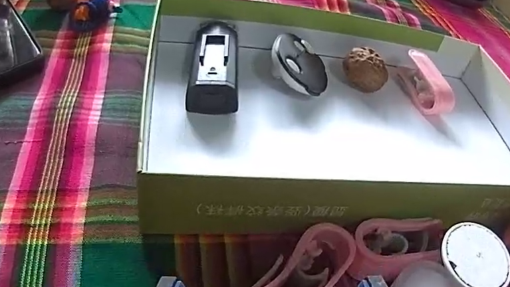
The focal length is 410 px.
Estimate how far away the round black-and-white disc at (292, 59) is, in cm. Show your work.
Physical size ≈ 4.0 cm
Edge pixels: (273, 43), (326, 88)
Size in the image = √((326 - 273)² + (88 - 43)²) = 70 px
Depth = focal length · physical size / size in the image = 410 · 4.0 / 70 = 23.4 cm
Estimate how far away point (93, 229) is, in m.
0.154
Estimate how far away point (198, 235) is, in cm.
16.3
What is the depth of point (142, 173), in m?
0.130
